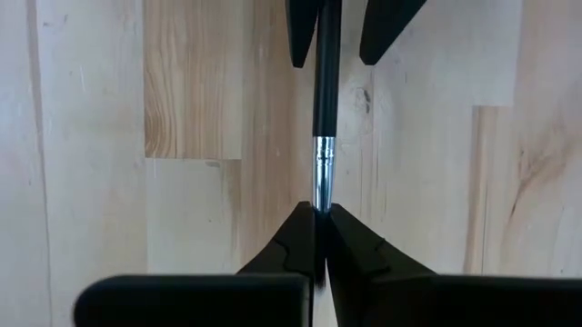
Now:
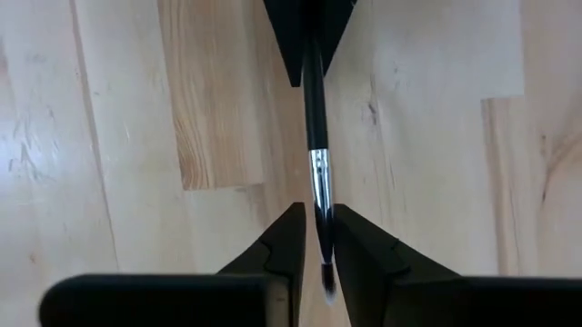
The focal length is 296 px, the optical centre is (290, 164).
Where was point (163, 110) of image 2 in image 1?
[132, 60]
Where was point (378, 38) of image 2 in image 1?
hidden
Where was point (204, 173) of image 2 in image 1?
[172, 141]
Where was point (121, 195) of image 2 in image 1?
[64, 154]
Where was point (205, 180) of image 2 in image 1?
[174, 147]
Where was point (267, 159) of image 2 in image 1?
[248, 135]
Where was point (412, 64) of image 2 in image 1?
[413, 57]
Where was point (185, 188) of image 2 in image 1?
[147, 154]
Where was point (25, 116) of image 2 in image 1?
out of view
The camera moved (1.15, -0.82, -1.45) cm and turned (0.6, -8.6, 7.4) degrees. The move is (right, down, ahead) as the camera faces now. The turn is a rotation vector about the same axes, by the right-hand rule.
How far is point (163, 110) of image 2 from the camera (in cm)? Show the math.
Match in image 1: (132, 60)
Lens distortion: small
Corrected for the turn = (132, 60) rotated by (-0.6, 8.6, -7.4) degrees = (175, 87)
Disparity in y = 87 - 110 = -23 px
Pixels from centre = 87 - 164 = -77 px
Depth = (focal length * move down - pixels from centre * move ahead) / disparity = (296 * (-0.82) - (-77) * (-1.45)) / (-23) = (-242.72 - 111.65) / (-23) = -354.37 / (-23) = 15.4 cm
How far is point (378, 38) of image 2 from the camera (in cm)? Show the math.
Match in image 1: hidden, so can't triangulate
Depth ~ 14.4 cm
